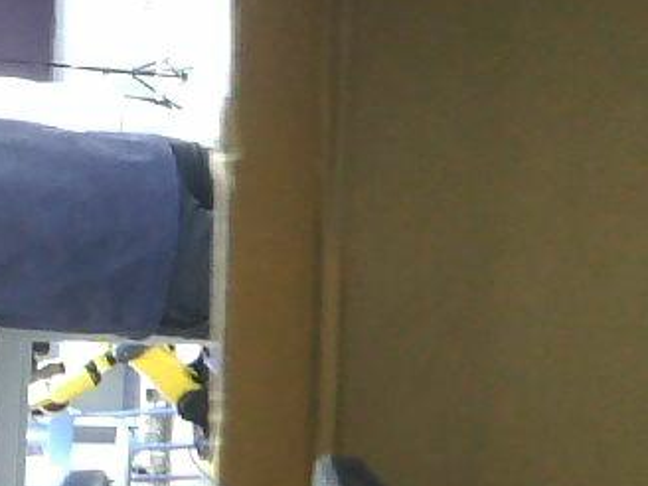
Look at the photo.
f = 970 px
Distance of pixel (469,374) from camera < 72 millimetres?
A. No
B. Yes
A
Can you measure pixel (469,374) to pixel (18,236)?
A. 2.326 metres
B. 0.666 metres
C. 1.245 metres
C
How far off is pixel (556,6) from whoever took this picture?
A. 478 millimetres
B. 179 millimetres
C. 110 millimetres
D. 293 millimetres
B
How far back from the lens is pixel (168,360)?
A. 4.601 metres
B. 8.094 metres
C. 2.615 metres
A
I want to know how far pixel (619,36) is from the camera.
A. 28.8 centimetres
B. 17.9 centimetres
B
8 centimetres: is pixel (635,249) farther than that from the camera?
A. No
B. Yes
B
